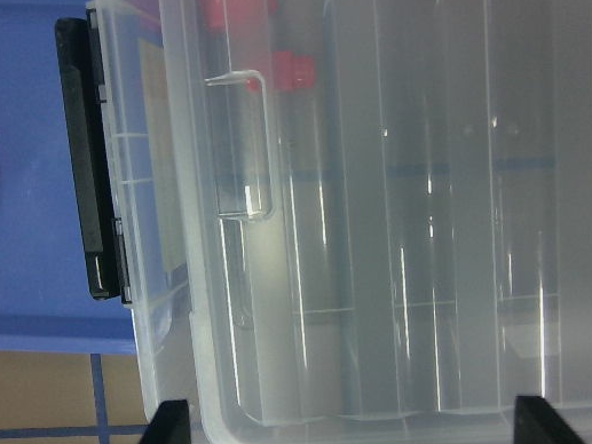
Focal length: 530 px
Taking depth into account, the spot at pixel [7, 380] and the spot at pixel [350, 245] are 35.5 cm apart.
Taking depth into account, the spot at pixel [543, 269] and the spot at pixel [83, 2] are 46.7 cm apart.
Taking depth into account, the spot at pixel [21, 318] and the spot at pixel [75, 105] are 26.7 cm apart.
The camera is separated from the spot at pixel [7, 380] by 51.8 cm.
